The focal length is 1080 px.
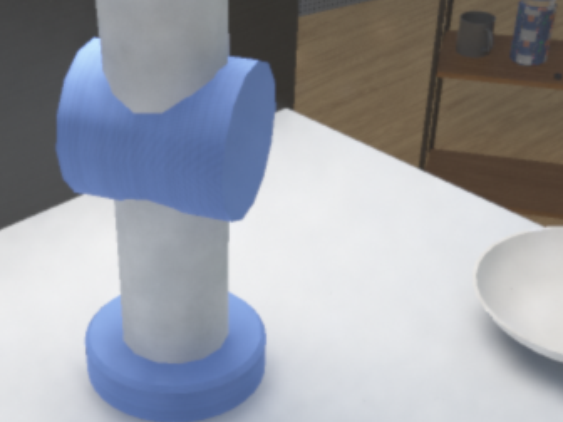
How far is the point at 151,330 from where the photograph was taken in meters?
0.74

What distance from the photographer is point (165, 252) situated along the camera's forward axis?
0.70m

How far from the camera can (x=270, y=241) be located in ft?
3.13

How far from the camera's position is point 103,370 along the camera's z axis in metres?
0.75

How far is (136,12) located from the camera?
61.7 cm

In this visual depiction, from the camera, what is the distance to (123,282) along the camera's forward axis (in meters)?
0.74
